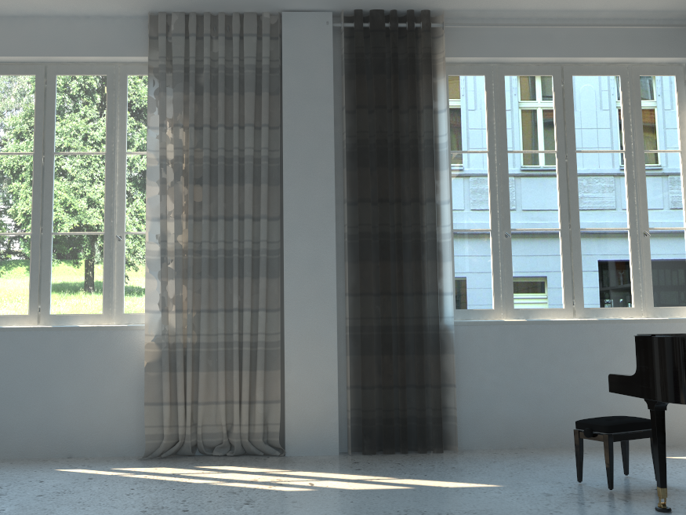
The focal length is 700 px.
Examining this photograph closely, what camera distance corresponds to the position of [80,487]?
12.7 feet

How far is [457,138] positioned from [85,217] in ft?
9.40

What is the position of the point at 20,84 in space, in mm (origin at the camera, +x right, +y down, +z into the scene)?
(-2433, -1305, 5195)

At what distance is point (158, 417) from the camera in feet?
15.7

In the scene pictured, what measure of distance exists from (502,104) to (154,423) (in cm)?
350

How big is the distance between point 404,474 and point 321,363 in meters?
1.06

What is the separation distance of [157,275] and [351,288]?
1396mm

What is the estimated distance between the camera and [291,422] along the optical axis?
4832mm

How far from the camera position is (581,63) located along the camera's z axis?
5.51 metres

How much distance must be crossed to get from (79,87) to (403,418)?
3.43m

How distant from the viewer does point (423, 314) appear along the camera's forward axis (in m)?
5.08

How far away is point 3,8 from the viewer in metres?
5.02

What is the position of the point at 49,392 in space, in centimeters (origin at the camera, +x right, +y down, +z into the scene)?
(-208, 95, 487)

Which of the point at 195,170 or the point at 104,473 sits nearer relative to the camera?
the point at 104,473

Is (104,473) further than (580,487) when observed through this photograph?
Yes

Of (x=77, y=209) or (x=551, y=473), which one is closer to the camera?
(x=551, y=473)

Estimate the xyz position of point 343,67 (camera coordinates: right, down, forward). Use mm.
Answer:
(-1, -1399, 5149)

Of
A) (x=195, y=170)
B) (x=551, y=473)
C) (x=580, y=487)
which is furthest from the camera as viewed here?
(x=195, y=170)

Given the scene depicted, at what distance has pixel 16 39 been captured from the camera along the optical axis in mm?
5126

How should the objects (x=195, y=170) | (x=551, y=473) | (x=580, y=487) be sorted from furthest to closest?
(x=195, y=170) → (x=551, y=473) → (x=580, y=487)

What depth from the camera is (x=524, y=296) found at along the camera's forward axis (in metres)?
5.26

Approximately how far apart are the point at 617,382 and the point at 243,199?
2800mm

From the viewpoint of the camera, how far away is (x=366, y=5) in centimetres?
511
